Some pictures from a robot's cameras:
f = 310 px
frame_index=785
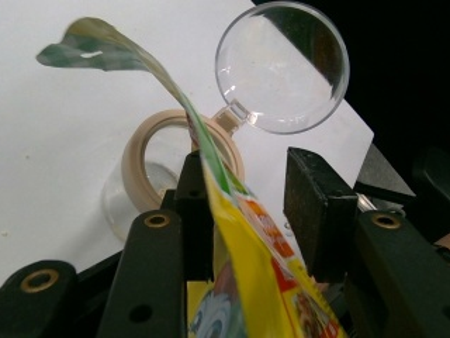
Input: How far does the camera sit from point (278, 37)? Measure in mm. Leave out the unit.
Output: 175
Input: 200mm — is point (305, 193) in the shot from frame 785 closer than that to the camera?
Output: yes
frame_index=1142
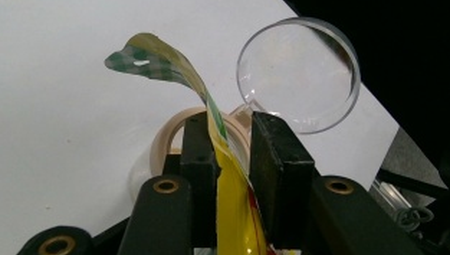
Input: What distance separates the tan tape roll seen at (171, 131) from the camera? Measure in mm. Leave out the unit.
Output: 212
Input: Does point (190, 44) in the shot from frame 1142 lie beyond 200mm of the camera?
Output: yes
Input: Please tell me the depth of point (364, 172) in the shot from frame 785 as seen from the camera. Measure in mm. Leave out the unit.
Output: 1436
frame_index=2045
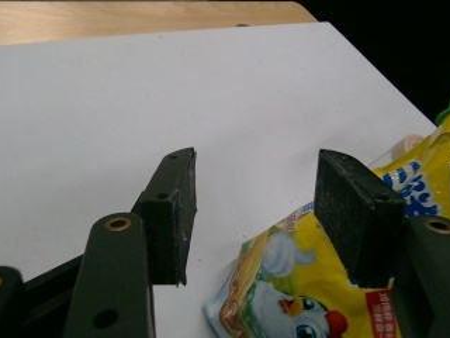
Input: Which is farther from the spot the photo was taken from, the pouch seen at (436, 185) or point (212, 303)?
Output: point (212, 303)
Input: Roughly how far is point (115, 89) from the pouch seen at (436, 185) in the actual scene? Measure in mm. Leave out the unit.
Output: 272
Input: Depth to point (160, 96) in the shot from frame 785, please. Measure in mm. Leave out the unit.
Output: 309
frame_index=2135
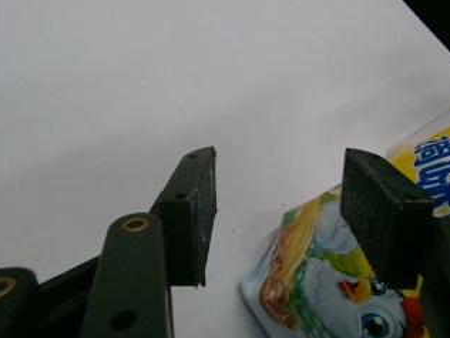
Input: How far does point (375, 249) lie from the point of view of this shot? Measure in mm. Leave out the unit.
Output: 80
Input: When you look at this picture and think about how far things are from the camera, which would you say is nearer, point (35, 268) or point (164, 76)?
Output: point (35, 268)
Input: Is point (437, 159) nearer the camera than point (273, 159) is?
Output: yes
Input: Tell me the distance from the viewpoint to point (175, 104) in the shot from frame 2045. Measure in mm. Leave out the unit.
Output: 318
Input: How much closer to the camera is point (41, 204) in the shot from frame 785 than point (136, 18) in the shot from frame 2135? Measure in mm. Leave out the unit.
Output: 44
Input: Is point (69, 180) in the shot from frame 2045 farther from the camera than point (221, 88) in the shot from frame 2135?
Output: no
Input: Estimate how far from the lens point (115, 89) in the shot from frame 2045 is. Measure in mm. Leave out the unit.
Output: 297
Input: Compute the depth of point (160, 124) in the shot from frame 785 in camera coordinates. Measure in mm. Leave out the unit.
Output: 192
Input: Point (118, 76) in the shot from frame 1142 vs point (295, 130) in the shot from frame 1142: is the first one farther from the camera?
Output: yes
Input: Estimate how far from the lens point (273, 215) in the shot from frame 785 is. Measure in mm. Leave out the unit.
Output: 328
